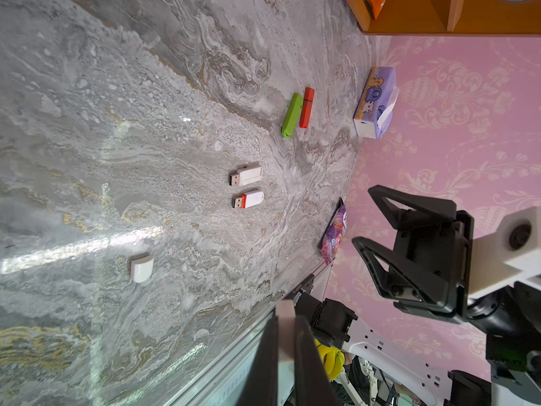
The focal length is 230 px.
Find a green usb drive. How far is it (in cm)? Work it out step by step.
Position in the image: (292, 114)
Opposite edges: (284, 136), (300, 94)
Size in pixels = √((300 - 284)² + (136 - 94)²) = 45 px
Actual size ≈ 6.0 cm
Distance = focal length × actual size / size in pixels = 230 × 6.0 / 45 = 30.7 cm
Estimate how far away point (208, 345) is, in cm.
33.0
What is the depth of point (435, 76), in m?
0.645
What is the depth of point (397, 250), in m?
0.253
